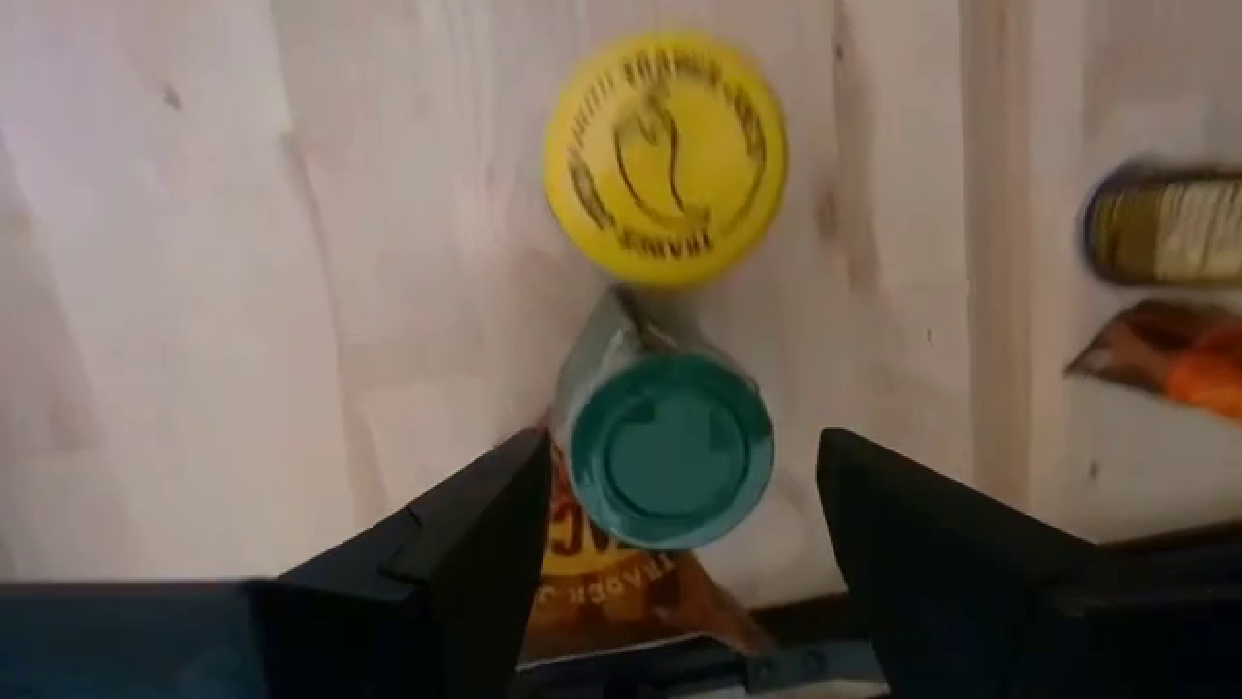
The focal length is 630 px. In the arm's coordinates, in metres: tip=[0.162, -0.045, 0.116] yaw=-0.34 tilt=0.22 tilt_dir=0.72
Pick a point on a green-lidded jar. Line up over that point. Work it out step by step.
Green-lidded jar: at (662, 445)
Where the gripper would land: (666, 435)
Gap right in the picture: about -0.001 m
Gap up in the picture: about -0.001 m
Picture right, in the arm's axes = (cos(yaw), sin(yaw)) = (cos(-0.34), sin(-0.34)) = (0.943, -0.333)
Picture up, in the arm's axes = (-sin(yaw), cos(yaw)) = (0.333, 0.943)
Move = gap right * picture right + gap up * picture up = -0.001 * (0.943, -0.333) + (-0.001) * (0.333, 0.943) = (-0.001, -0.001) m
Target = tip + move = (0.162, -0.045) + (-0.001, -0.001) = (0.161, -0.046) m
Length of the move = sqrt((-0.001)^2 + (-0.001)^2) = 0.001 m
Lined up to begin with (within 0.02 m)? 0.001 < 0.02, so yes
